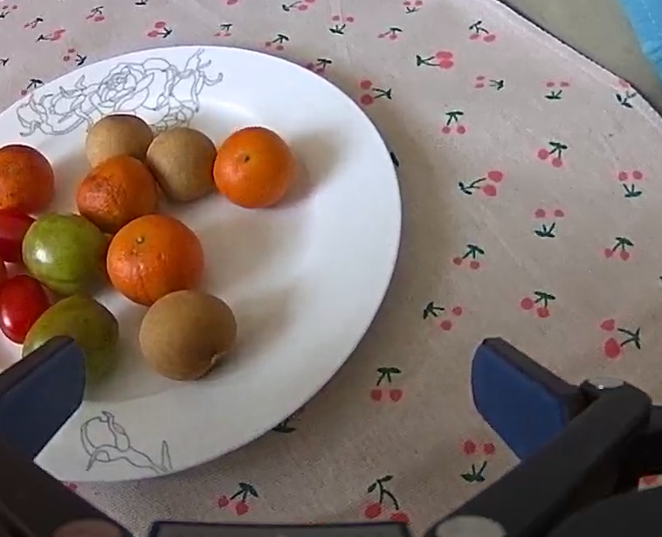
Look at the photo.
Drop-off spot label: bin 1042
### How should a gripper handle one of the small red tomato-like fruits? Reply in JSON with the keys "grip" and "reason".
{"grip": "light and slow", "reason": "the soft skin could split or bruise if squeezed hard"}

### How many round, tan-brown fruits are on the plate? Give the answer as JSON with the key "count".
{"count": 3}

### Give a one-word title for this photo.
Fruit

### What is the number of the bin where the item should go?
Bin 1042

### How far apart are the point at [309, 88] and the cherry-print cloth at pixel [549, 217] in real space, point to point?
Estimated: 4.4 in.

